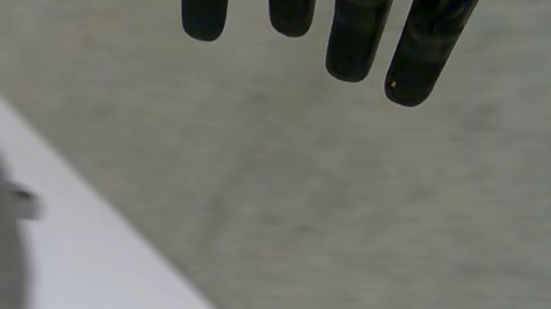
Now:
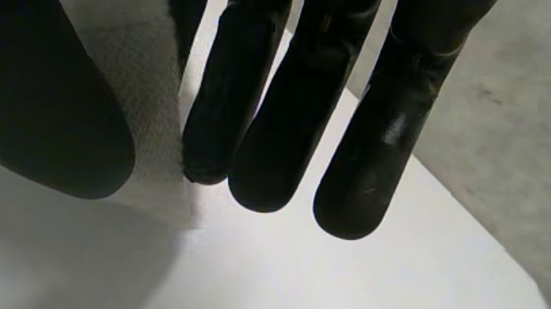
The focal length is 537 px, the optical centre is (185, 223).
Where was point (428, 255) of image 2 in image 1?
out of view
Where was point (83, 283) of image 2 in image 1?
out of view
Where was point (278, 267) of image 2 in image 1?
out of view
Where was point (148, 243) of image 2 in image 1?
out of view
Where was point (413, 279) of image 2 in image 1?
out of view
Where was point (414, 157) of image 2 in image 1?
out of view
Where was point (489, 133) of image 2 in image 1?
out of view
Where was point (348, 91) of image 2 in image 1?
out of view
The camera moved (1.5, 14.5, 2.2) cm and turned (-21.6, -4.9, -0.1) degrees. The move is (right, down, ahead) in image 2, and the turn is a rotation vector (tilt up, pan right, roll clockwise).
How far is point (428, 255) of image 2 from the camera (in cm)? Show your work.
In image 1: out of view, so can't triangulate
Depth ≈ 51.9 cm
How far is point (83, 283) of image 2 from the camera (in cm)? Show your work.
In image 1: out of view, so can't triangulate
Depth ≈ 26.7 cm
